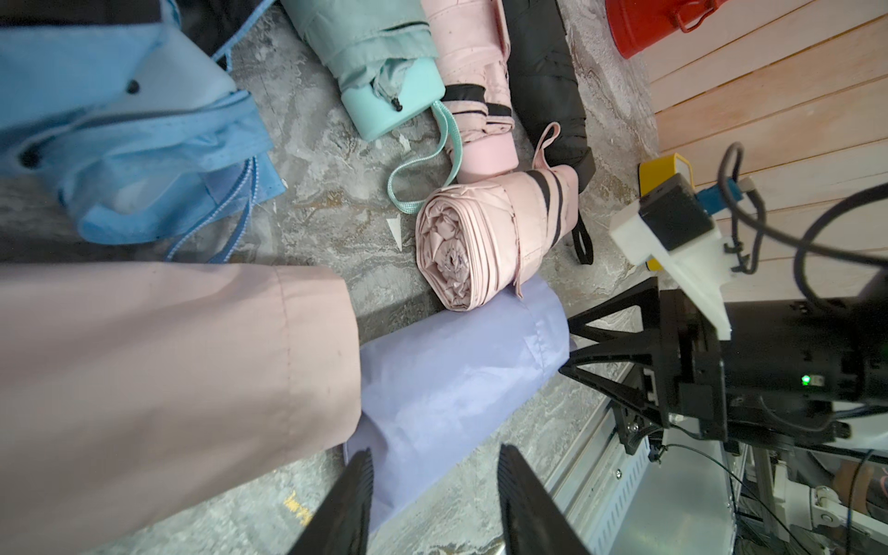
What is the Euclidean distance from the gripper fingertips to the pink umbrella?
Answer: 0.099 meters
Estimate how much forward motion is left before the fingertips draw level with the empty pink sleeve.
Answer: 0.008 meters
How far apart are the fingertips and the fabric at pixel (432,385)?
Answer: 0.051 meters
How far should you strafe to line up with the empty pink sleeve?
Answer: Left 0.079 meters
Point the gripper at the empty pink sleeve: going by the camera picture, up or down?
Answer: Up
